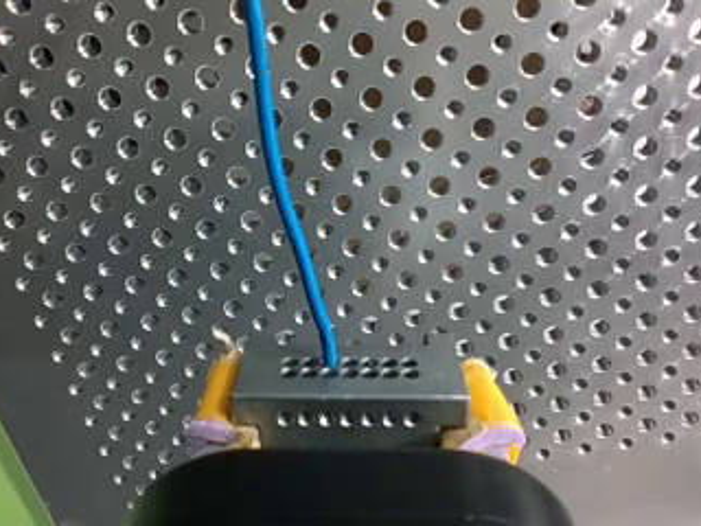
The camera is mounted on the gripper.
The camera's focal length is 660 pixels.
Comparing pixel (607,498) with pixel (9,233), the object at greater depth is pixel (607,498).
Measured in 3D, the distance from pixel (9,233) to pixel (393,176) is 7 in.
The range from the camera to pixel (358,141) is 10 in.
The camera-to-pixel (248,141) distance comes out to 10 in.
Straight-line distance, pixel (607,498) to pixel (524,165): 8 in.
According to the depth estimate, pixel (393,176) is 11 in from the camera.
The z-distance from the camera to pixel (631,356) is 12 in.
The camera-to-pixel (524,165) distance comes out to 10 in.
